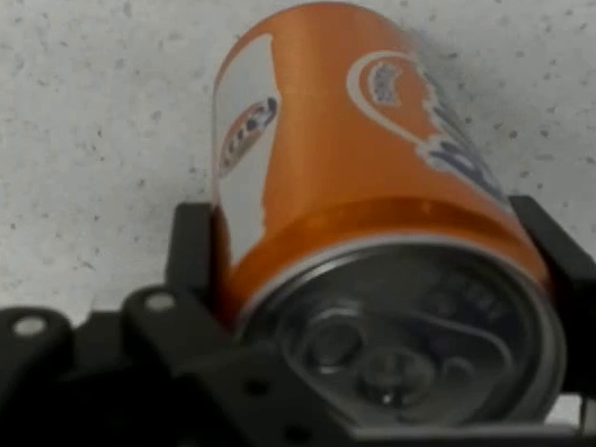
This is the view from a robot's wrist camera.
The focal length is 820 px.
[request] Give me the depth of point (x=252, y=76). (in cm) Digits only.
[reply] 18.4
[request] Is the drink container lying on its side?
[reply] Yes, it is lying on its side.
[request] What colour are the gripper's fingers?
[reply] Black
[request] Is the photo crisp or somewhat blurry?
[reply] Somewhat blurry
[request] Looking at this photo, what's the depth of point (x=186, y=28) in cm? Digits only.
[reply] 23.1
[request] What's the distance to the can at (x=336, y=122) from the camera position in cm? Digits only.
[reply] 15.4
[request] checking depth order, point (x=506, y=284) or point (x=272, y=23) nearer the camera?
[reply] point (x=506, y=284)
